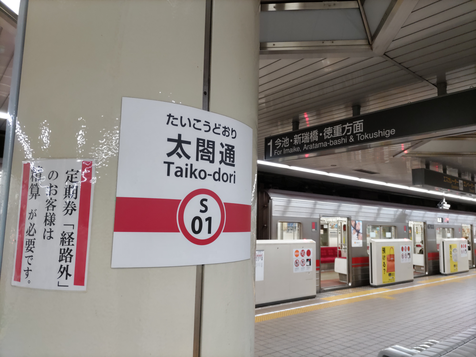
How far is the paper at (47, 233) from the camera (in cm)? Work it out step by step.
Edge pixels: (57, 158), (48, 289)
True span ≈ 30.5 cm
Span in pixels = √((57 − 48)² + (289 − 158)²) = 131 px
Focal length ≈ 360 px
Distance from the camera = focal length × true span ÷ span in pixels = 360 × 30.5 ÷ 131 = 83.8 cm
